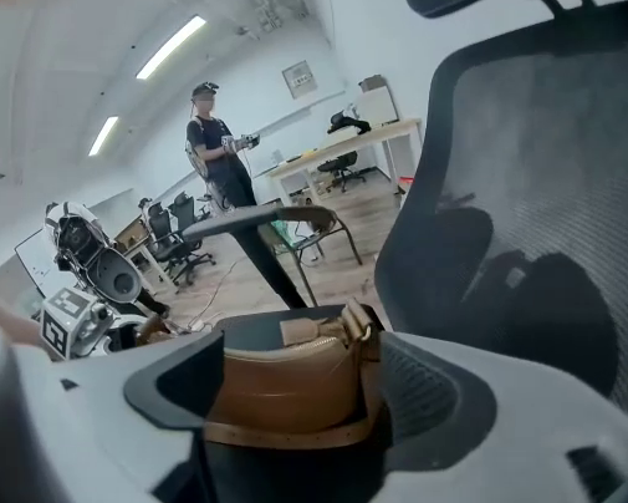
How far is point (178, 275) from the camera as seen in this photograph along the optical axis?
2272 millimetres

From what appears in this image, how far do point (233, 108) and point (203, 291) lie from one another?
10.563 ft

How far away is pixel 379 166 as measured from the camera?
8.965 feet

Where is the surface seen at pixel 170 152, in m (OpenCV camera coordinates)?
(-3.260, -2.283, 3.322)

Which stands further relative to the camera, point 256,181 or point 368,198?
point 256,181

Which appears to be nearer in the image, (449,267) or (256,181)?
(449,267)

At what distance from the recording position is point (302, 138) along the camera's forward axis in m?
3.00

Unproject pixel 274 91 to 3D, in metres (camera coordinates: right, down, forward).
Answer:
(-0.626, -2.714, 2.559)

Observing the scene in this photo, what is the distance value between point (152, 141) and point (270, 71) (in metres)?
3.25

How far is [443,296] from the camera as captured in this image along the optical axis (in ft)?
0.74

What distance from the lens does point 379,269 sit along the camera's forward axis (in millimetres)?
368

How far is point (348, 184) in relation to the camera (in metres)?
2.86

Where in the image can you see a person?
(215, 159)

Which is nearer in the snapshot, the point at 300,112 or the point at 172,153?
the point at 300,112

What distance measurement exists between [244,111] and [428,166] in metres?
3.72

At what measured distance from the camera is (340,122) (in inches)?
38.69

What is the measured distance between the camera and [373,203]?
1.98 m

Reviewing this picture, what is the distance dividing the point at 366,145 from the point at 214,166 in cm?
120.8
